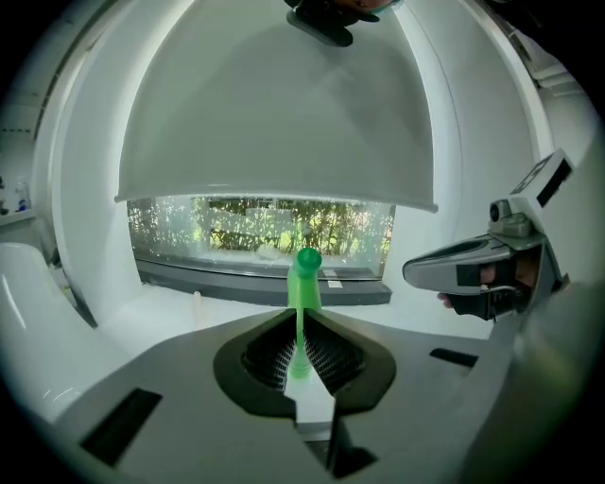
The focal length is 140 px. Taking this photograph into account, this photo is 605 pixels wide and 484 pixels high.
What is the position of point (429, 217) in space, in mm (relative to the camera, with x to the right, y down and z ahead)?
(316, -59, 284)

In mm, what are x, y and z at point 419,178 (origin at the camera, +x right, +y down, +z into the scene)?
(233, -127, 225)

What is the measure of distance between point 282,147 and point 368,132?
15.5 cm

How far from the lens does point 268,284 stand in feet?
1.342

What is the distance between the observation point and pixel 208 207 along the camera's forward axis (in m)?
0.524

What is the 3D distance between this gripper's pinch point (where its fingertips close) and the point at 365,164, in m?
0.243

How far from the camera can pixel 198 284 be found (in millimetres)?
361

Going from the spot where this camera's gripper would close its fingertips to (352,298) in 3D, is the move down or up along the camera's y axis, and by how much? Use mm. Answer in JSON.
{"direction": "down", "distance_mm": 111}

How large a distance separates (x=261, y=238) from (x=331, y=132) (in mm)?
445

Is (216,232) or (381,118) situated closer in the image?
(381,118)

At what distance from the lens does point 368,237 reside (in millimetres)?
510

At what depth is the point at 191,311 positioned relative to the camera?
11.82 inches

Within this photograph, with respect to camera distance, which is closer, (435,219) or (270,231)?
(435,219)

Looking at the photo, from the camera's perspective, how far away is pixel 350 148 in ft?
0.705

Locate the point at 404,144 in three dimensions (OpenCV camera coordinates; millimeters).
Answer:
(194, -186, 207)

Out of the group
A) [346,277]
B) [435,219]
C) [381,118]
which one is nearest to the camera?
[381,118]

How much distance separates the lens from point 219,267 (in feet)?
1.563

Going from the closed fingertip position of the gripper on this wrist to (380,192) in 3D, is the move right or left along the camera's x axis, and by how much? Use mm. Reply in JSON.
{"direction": "right", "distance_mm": 134}

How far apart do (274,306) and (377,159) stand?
424 mm

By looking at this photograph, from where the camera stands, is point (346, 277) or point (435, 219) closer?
point (435, 219)

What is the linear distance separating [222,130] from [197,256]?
21.90 inches

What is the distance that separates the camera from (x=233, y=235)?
1.811ft

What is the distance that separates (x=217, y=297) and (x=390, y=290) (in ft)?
1.724

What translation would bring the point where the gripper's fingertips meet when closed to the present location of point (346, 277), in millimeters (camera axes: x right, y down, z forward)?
(143, 70, 358)

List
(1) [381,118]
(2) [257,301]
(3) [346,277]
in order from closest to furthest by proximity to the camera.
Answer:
(1) [381,118] → (2) [257,301] → (3) [346,277]

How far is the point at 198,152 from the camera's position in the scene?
0.207 metres

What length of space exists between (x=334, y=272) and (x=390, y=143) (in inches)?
16.32
